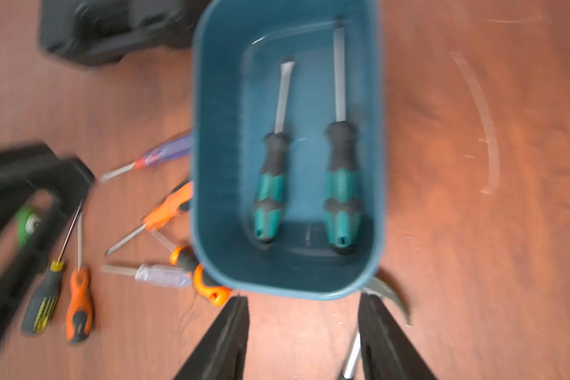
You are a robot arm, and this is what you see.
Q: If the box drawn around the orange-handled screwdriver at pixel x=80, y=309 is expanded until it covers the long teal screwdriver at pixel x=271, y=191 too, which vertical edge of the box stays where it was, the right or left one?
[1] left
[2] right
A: 1
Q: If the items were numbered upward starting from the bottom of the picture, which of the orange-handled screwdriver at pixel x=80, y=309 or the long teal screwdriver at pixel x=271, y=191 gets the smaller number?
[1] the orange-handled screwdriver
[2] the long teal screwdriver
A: 1
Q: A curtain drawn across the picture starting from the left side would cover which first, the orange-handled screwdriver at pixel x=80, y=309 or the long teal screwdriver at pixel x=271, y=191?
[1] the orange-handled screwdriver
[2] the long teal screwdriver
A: 1
